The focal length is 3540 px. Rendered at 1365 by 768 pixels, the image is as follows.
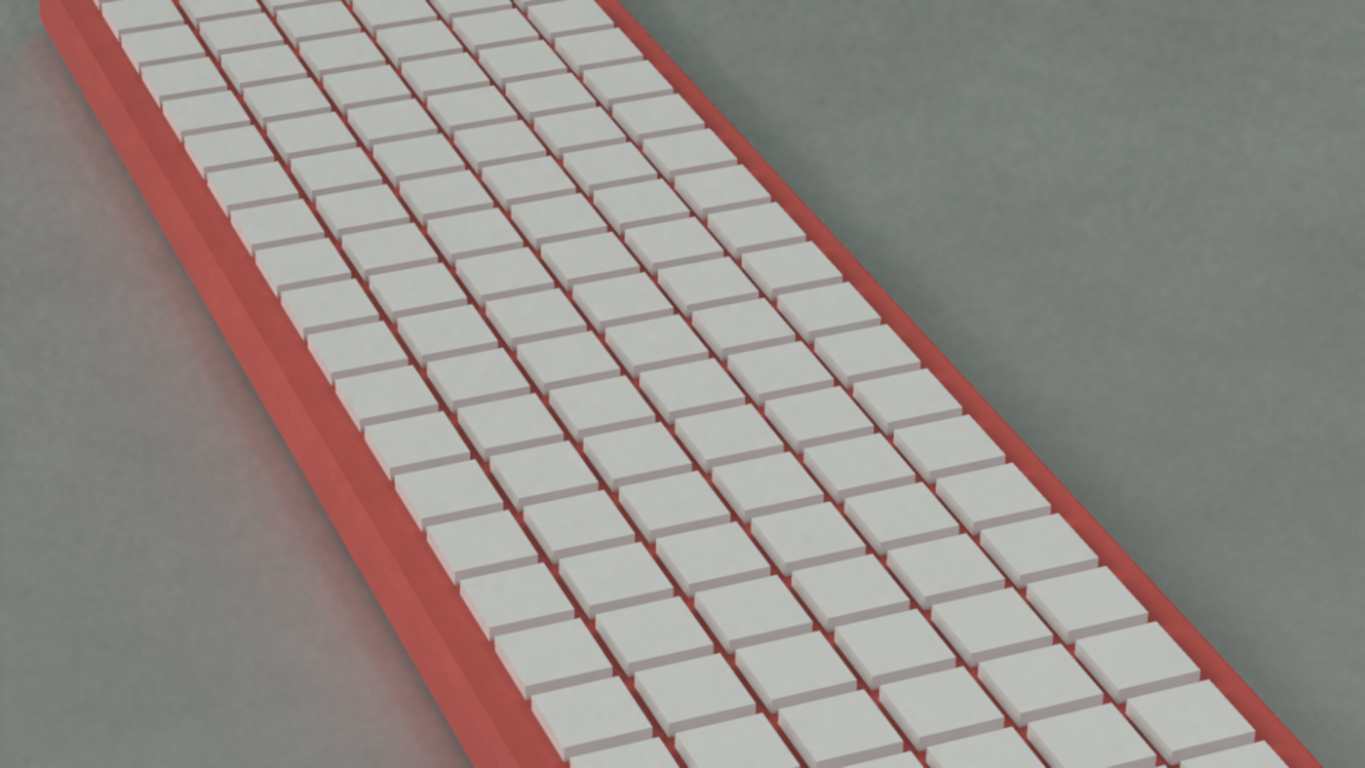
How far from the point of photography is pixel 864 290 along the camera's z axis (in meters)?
0.737

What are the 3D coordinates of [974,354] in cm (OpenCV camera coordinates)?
(6.1, -0.6, 74.3)

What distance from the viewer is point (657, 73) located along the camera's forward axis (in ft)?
2.687

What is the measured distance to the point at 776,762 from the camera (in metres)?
0.592

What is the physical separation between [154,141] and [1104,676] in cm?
28.2

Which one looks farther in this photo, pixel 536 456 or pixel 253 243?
pixel 253 243

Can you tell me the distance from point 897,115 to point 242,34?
6.14 inches

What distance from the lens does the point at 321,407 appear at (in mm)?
695

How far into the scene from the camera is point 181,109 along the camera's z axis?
801mm

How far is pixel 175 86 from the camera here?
31.92 inches

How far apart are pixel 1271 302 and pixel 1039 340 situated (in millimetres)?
54

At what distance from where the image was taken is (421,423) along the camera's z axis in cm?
68.4

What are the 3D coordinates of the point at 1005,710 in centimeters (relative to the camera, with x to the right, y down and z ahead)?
(5.6, 5.6, 61.0)

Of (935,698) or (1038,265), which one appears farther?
(1038,265)

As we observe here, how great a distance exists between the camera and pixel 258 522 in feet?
2.246

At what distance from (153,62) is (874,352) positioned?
0.209 metres

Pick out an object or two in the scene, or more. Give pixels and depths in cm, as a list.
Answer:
- keyboard (629, 406): 69.0 cm

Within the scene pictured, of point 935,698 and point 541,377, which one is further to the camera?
point 541,377
